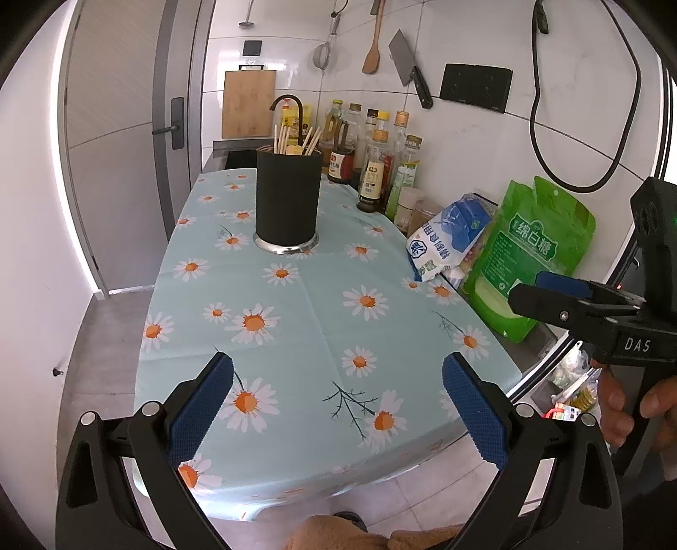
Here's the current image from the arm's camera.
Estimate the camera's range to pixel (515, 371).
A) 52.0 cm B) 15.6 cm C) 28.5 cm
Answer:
C)
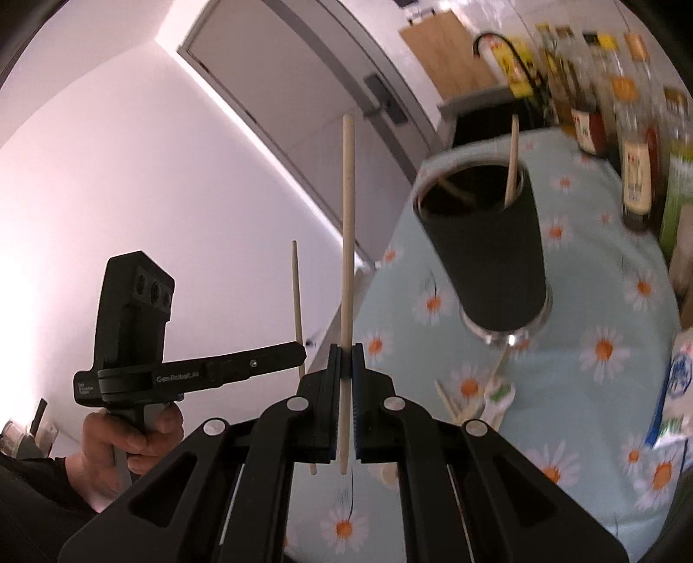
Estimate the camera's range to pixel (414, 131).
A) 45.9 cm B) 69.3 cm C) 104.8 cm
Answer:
C)
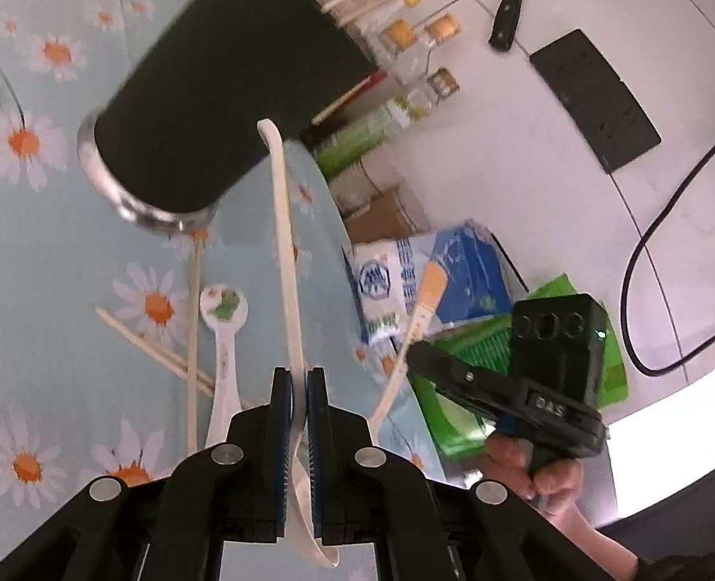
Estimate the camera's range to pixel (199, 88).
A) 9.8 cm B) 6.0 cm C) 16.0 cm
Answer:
C)
